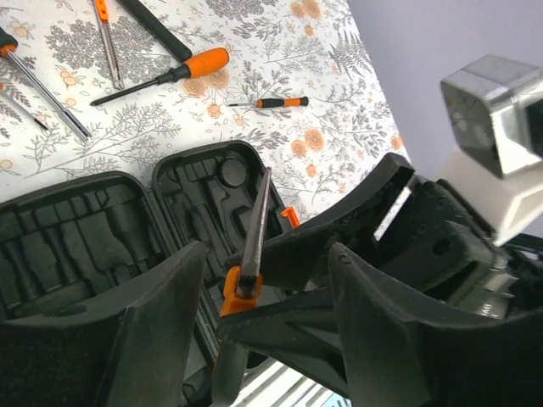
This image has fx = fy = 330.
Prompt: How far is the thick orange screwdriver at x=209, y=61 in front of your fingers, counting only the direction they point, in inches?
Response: about 13.0 in

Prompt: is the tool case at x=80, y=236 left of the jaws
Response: yes

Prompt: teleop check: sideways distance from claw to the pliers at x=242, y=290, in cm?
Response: left by 1.2 cm

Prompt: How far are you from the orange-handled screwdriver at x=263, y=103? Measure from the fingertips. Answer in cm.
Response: about 36.4 cm

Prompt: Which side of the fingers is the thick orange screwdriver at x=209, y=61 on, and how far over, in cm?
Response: left by 7.6 cm

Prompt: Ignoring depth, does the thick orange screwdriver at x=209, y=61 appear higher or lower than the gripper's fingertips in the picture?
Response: higher

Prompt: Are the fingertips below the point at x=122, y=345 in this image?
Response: no

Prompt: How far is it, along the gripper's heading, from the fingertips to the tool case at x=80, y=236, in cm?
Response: about 8.9 cm

